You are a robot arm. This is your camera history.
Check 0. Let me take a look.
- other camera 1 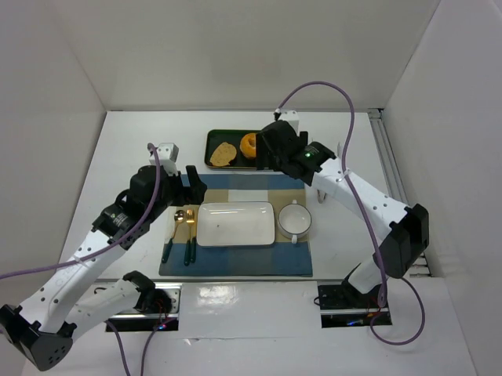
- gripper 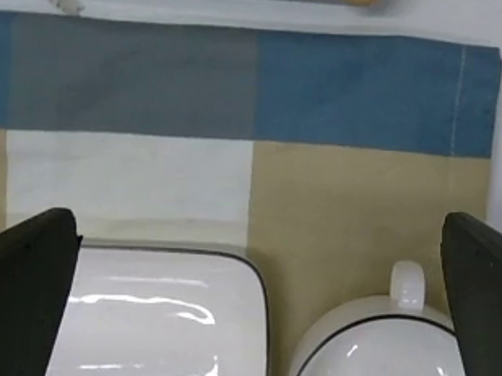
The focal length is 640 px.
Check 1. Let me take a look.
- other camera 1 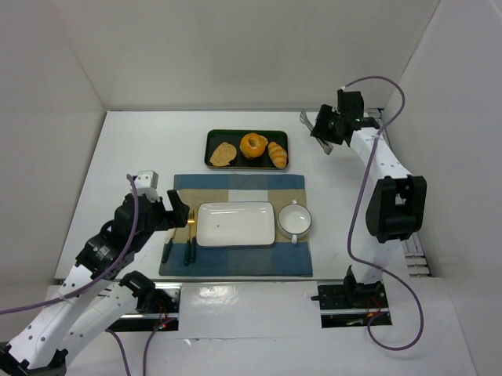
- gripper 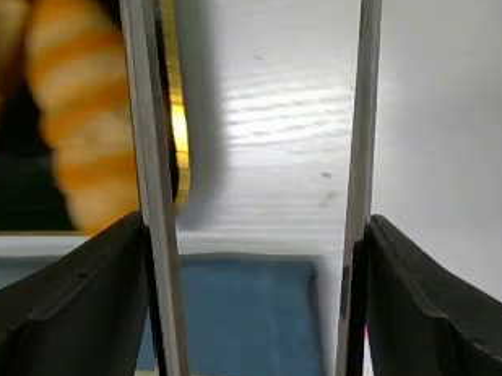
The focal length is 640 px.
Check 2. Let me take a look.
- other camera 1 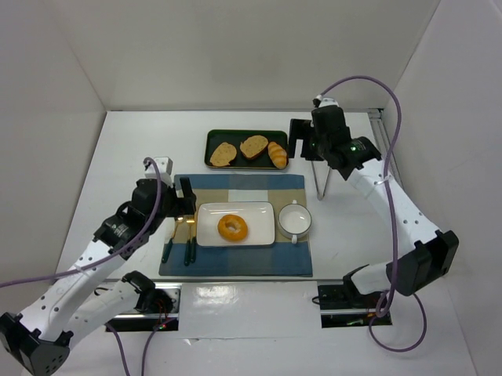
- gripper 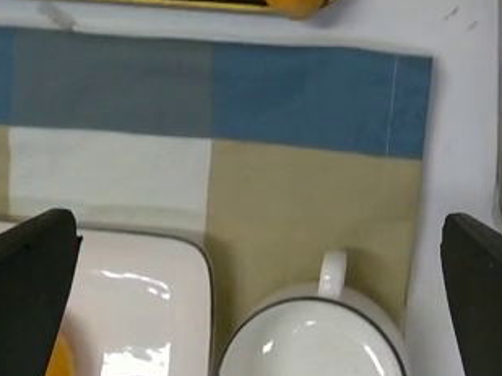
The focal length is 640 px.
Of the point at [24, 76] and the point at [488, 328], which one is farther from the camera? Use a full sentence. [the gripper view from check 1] Of the point at [488, 328] and the point at [24, 76], the camera is farther from the point at [24, 76].
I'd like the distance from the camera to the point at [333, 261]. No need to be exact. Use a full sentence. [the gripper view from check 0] The distance from the camera to the point at [333, 261] comes out to 355 mm.
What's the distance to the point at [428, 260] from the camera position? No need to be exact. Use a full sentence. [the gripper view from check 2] The point at [428, 260] has a depth from the camera of 383 mm.
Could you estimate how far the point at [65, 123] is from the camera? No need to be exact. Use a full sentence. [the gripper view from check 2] The estimated depth of the point at [65, 123] from the camera is 420 mm.
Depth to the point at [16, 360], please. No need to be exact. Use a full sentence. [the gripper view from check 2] The estimated depth of the point at [16, 360] from the camera is 124 mm.
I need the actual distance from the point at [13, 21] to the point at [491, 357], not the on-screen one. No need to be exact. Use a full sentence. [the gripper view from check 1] The 3D distance between the point at [13, 21] and the point at [491, 357] comes to 298 mm.
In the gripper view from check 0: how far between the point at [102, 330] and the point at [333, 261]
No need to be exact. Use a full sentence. The real-world distance between the point at [102, 330] and the point at [333, 261] is approximately 133 mm.
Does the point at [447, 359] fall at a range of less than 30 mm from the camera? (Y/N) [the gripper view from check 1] N
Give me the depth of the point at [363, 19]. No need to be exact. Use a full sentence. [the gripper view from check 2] The z-distance from the camera to the point at [363, 19] is 382 mm.
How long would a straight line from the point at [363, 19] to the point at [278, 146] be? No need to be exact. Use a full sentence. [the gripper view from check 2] The straight-line distance between the point at [363, 19] and the point at [278, 146] is 93 mm.
